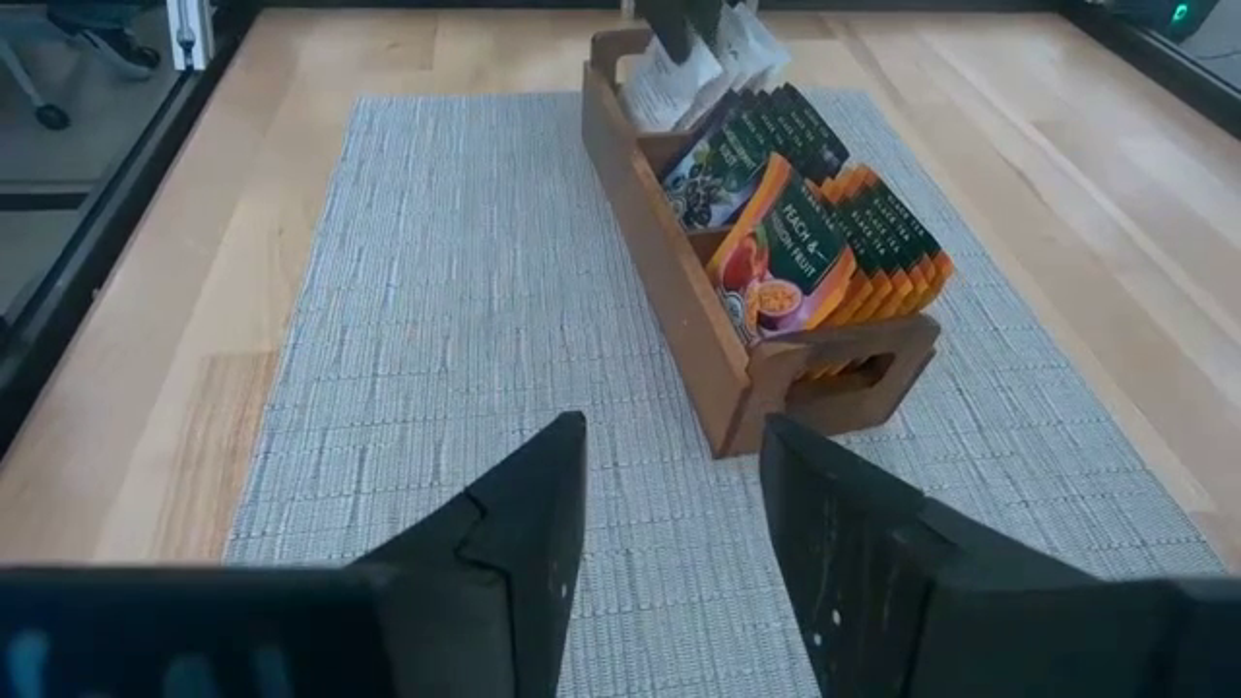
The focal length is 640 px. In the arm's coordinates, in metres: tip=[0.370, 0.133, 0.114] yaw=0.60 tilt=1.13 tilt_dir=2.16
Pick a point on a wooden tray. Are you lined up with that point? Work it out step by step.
Wooden tray: pixel (743, 384)
Where the gripper would land if lowered vertically: (644, 679)
Gap right in the picture ≈ 0.033 m
Gap up in the picture ≈ 0.079 m
Picture right, in the arm's axes = (cos(yaw), sin(yaw)) = (cos(0.60), sin(0.60)) = (0.825, 0.565)
Picture up, in the arm's axes = (-sin(yaw), cos(yaw)) = (-0.565, 0.825)
Move = gap right · picture right + gap up · picture up = 0.033 · (0.825, 0.565) + 0.079 · (-0.565, 0.825) = (-0.017, 0.084) m
Goal = tip + move = (0.370, 0.133) + (-0.017, 0.084) = (0.353, 0.217) m
Distance to move = √((-0.017)² + 0.084²) = 0.086 m
Lined up (within 0.02 m)? 0.086 ≥ 0.02, so no
